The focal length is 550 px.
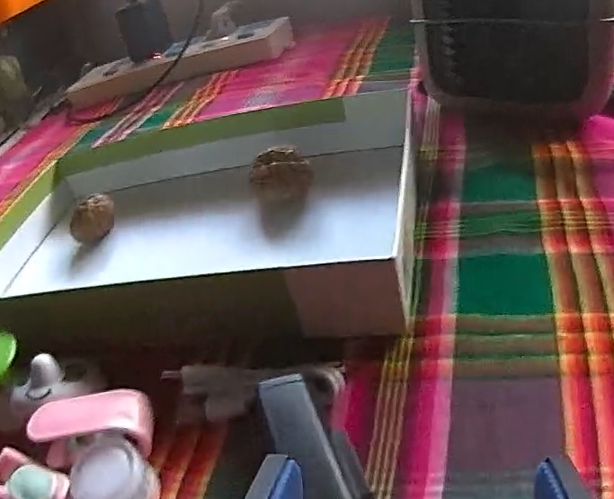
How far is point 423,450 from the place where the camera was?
15.6 cm

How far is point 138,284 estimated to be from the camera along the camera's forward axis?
199 mm

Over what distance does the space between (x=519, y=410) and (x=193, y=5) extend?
26.19 inches

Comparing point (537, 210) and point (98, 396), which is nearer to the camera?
point (98, 396)

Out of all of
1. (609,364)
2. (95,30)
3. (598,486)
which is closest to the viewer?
(598,486)

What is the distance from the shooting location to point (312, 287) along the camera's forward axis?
0.18 meters

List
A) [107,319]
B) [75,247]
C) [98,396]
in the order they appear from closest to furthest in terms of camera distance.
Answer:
1. [98,396]
2. [107,319]
3. [75,247]

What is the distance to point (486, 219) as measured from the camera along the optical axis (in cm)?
23.8

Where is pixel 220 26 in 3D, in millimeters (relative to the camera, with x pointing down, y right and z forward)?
(-236, -98, 550)

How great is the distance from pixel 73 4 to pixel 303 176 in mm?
627

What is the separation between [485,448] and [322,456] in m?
0.05

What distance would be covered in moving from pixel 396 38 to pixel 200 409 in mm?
420

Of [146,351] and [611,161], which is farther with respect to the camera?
[611,161]

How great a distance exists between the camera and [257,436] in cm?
17.7

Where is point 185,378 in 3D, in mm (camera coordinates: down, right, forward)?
(43, -43, 186)

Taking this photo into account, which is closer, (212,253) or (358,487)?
(358,487)

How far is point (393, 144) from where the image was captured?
30.3cm

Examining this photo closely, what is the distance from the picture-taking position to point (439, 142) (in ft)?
1.00

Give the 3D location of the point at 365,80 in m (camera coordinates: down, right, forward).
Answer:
(-0.129, 0.040, 0.406)

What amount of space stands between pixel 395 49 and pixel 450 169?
0.759 ft

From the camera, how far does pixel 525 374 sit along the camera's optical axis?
16.8 cm

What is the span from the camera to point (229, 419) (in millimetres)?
186

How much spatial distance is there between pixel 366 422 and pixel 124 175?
251mm
